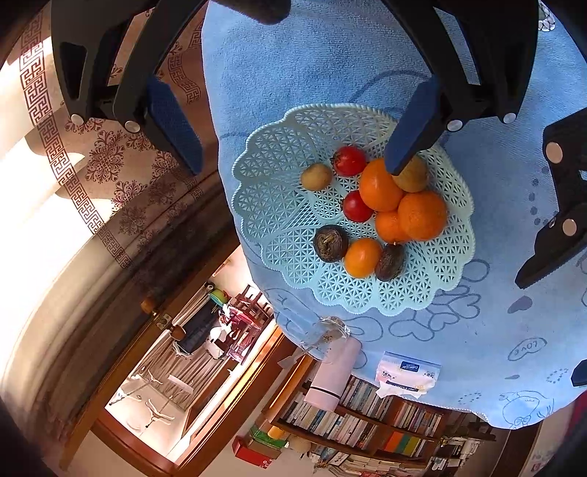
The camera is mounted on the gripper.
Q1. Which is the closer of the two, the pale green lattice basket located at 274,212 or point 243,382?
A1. The pale green lattice basket located at 274,212 is closer to the camera.

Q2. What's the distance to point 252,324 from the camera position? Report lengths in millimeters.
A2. The depth is 2785 millimeters.

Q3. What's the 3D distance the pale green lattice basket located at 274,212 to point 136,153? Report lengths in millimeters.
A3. It comes to 568 millimeters.

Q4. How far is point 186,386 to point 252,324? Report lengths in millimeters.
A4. Close to 2616 millimeters.

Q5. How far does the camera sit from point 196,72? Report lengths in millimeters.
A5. Roughly 480 millimeters from the viewpoint.

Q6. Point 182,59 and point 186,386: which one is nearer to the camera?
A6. Point 182,59, it seems.

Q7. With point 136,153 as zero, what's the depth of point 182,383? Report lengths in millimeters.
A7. Around 2949 millimeters deeper.

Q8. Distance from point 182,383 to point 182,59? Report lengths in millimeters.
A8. About 5037 millimeters, straight-line.

